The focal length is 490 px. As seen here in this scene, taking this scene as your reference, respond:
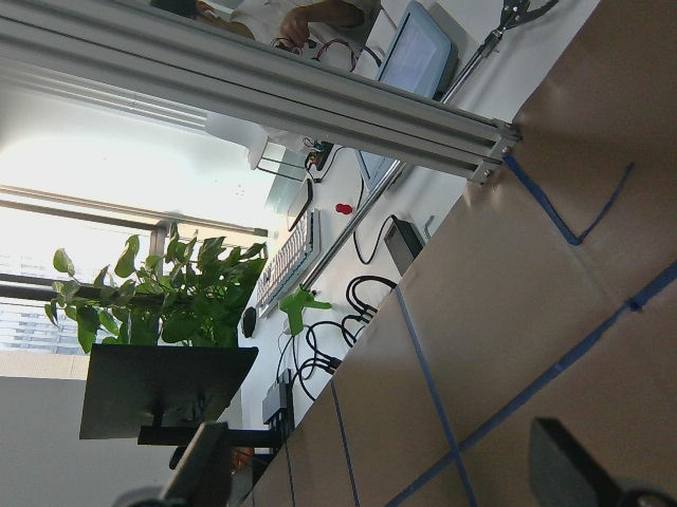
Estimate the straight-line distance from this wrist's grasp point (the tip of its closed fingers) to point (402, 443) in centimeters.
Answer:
49.8

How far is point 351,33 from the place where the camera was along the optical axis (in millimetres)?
1402

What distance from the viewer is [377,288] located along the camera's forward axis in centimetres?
86.5

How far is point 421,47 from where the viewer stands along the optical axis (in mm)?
809

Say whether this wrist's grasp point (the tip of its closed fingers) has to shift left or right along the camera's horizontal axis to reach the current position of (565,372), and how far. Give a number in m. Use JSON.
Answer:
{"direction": "right", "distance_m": 0.179}

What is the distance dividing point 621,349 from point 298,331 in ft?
2.509

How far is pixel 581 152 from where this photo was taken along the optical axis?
0.436 metres

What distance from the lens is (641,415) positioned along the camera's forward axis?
35.4cm

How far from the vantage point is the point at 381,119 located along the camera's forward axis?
1.489ft

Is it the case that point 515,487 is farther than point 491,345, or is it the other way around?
point 491,345

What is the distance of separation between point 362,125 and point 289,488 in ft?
2.452

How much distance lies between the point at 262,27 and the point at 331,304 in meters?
0.855

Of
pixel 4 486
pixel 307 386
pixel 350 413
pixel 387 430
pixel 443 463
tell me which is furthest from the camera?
pixel 4 486

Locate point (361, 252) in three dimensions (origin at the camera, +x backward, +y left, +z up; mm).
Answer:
(-964, -40, 1)

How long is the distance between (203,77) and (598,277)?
1.178 ft

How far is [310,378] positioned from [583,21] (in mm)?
822

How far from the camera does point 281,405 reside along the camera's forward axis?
117.3cm

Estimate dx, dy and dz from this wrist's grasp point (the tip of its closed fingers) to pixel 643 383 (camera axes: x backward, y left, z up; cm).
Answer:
(-19.5, -20.8, -3.7)

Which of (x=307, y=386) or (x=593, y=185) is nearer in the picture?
(x=593, y=185)

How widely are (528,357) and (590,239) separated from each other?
122mm

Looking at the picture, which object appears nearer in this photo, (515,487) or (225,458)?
(225,458)

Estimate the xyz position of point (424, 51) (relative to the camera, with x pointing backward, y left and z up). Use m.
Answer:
(-0.800, -0.136, 0.330)

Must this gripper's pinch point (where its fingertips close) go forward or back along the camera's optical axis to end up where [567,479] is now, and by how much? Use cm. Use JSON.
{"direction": "back", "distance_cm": 3.9}

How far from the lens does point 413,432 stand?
0.601 m

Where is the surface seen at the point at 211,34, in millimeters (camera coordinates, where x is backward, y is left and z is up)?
(-383, 101, 171)

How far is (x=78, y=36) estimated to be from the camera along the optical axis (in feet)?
1.165

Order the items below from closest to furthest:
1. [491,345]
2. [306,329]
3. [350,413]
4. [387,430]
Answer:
[491,345] < [387,430] < [350,413] < [306,329]
